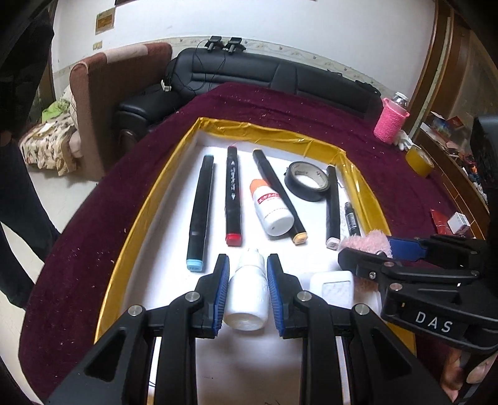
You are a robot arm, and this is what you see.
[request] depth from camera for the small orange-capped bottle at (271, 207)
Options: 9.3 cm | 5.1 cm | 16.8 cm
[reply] 16.8 cm
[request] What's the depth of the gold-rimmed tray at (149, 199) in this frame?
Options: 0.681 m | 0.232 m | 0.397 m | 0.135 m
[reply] 0.135 m
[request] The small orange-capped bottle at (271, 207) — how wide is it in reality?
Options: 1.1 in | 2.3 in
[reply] 1.1 in
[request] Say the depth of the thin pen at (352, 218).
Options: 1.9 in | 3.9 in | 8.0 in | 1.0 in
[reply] 8.0 in
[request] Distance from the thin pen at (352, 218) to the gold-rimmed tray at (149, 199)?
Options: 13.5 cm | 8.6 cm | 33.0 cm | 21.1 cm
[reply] 21.1 cm
